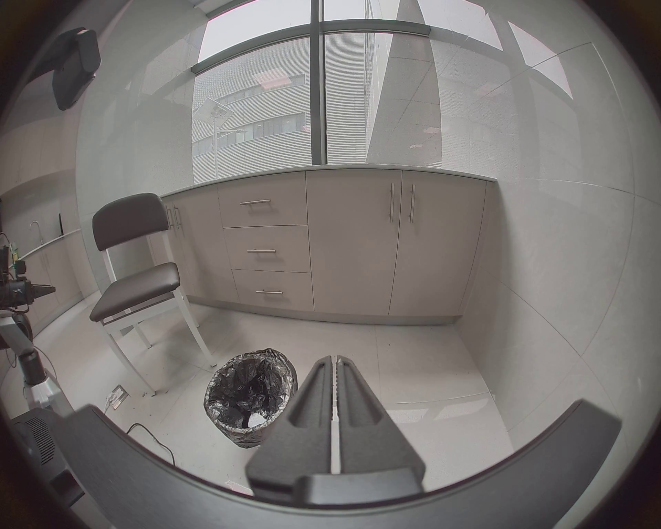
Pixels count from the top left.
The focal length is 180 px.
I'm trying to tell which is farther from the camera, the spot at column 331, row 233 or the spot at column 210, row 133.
the spot at column 210, row 133

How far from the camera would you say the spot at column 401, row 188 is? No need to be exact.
about 63cm

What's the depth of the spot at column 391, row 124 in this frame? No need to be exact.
about 93cm

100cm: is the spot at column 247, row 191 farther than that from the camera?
no

